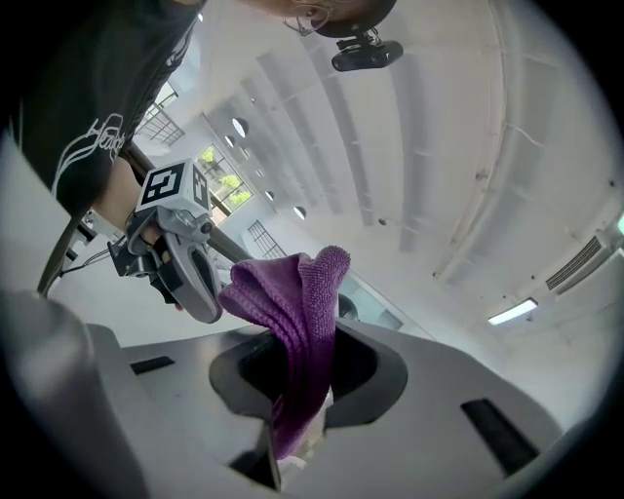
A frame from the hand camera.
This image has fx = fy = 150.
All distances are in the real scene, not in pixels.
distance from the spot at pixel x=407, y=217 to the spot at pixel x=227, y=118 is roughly 7.19 m
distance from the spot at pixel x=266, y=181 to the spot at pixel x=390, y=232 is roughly 6.08 m
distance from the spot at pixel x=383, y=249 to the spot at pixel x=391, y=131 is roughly 3.45 m
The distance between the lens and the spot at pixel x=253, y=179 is 6.87 m.
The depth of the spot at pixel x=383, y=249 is 4.57 m.
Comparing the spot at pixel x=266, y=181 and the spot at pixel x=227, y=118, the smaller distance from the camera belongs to the spot at pixel x=227, y=118.
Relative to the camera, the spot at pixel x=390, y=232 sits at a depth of 4.22 m.
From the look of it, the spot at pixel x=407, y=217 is 3.16 m from the camera.
